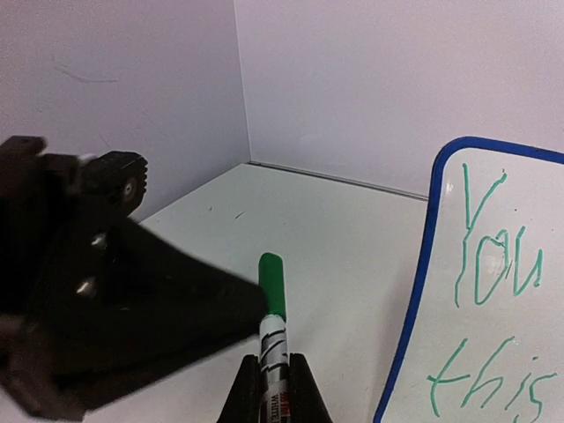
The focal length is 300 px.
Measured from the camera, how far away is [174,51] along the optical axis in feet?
1.65

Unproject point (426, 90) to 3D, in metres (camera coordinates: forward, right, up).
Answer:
(0.461, 0.267, 0.214)

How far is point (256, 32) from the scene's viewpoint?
0.59 metres

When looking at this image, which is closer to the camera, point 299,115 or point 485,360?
point 485,360

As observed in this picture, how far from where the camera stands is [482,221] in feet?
0.43

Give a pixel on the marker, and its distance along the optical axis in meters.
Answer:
(273, 340), 0.093 meters

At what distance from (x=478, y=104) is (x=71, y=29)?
668mm

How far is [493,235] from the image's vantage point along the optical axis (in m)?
0.13

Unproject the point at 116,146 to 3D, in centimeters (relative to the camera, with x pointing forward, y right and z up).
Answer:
(46.2, -27.0, 11.1)

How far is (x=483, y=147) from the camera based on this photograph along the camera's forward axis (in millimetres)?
126

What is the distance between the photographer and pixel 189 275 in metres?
0.10

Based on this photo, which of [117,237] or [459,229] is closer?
[117,237]

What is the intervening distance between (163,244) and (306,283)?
278mm

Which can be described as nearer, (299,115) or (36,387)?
(36,387)

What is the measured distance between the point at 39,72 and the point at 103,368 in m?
0.46

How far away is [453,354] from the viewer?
147mm

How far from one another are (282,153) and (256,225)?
0.922 ft

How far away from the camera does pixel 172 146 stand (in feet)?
1.85
